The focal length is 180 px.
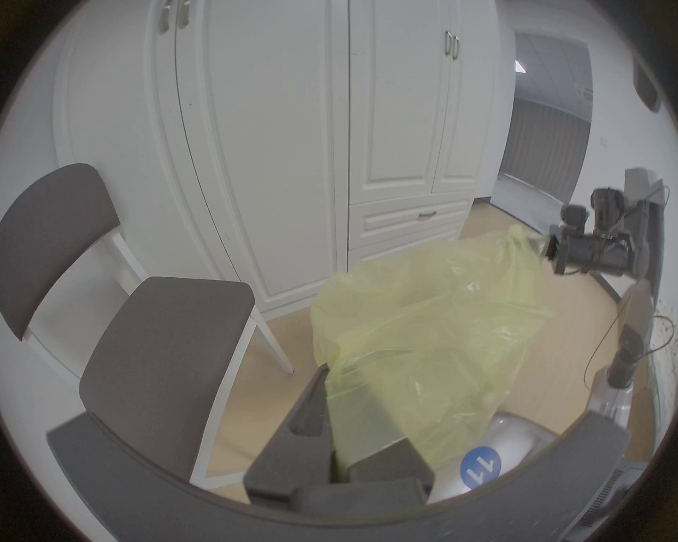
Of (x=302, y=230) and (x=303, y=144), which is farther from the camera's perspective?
(x=302, y=230)

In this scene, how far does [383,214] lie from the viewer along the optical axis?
0.652m

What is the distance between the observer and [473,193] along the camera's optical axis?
0.806m

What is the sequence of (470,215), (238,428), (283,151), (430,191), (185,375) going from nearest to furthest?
(185,375)
(283,151)
(238,428)
(430,191)
(470,215)

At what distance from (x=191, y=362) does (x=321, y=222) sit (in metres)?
0.493

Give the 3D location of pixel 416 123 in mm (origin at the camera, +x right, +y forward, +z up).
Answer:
(253, 465, 483)

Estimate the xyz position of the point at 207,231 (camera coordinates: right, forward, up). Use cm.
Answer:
(-35.5, 42.6, 10.9)

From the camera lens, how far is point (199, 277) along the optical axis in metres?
0.490

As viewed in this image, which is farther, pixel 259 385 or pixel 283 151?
pixel 259 385

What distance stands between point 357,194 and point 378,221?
5.88 inches

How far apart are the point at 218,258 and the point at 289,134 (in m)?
0.394

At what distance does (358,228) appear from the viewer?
649 millimetres

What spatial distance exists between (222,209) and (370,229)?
495 mm

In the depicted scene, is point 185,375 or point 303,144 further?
point 303,144

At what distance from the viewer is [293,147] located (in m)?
0.395

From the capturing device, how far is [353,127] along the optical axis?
416 mm

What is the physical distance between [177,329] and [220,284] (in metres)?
0.120

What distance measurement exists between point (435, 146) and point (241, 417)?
3.868ft

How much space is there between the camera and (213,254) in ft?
1.549

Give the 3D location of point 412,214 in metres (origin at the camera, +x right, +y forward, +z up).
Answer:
(0.308, 0.716, 0.239)

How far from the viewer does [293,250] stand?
59.1cm

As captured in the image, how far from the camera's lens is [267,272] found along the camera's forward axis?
0.599m

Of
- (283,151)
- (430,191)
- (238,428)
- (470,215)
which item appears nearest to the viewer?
(283,151)
